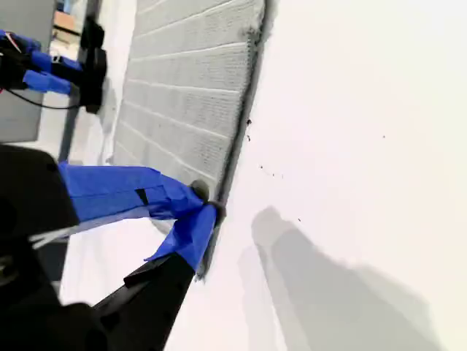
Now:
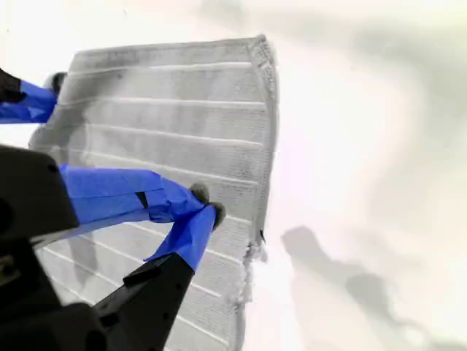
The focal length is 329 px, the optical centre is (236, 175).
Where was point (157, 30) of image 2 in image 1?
out of view
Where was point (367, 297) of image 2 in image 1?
out of view
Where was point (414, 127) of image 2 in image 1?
out of view
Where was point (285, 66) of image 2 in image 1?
out of view
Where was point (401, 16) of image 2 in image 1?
out of view
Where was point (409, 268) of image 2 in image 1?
out of view
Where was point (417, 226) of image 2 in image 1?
out of view
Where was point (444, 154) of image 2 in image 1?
out of view
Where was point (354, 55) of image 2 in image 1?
out of view
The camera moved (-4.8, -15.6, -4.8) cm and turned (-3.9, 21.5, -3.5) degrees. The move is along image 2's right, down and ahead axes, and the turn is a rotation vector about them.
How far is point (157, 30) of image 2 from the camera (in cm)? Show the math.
In image 1: out of view, so can't triangulate
Depth ≈ 25.3 cm
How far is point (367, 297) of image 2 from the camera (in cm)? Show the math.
In image 1: out of view, so can't triangulate
Depth ≈ 15.4 cm
